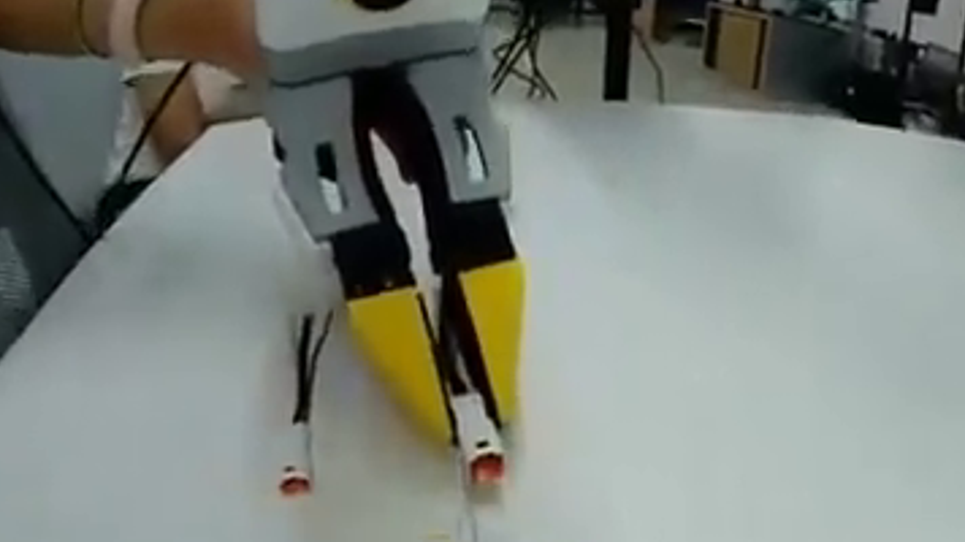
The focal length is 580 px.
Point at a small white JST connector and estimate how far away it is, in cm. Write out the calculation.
Pixel: (475, 434)
Edges: (463, 397), (491, 482)
Size in pixels = √((491 - 463)² + (482 - 397)²) = 89 px
Real size ≈ 2.7 cm
Depth = focal length · real size / size in pixels = 580 · 2.7 / 89 = 17.6 cm
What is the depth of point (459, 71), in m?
0.192
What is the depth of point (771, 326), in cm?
24.9
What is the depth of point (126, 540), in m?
0.150
